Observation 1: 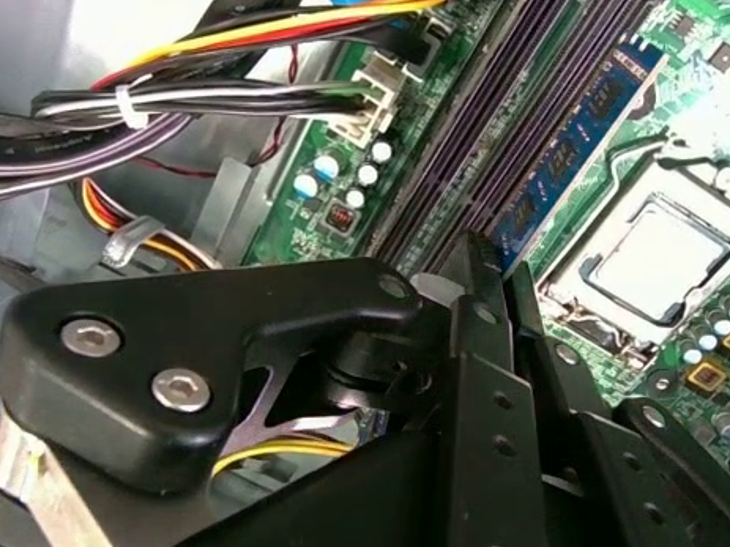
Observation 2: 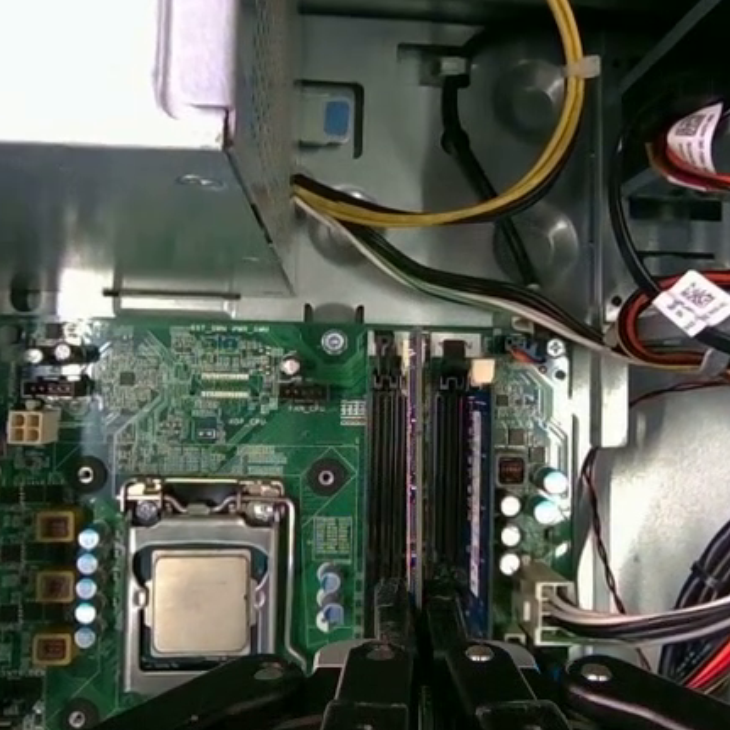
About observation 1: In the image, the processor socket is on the right.
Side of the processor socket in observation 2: left.
